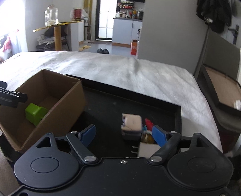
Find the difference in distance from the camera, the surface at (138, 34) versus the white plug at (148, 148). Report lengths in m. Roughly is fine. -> Relative to the white plug at (148, 148), the surface at (138, 34) is further back by 1.30 metres.
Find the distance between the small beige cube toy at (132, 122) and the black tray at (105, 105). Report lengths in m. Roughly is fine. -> The straight-line distance between the small beige cube toy at (132, 122) and the black tray at (105, 105) is 0.11 metres.
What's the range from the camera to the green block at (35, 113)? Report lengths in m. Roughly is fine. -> The estimated depth of the green block at (35, 113) from the camera is 0.19 metres.
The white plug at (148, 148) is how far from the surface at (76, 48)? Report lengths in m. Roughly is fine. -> The 3D distance between the surface at (76, 48) and the white plug at (148, 148) comes to 1.99 metres.
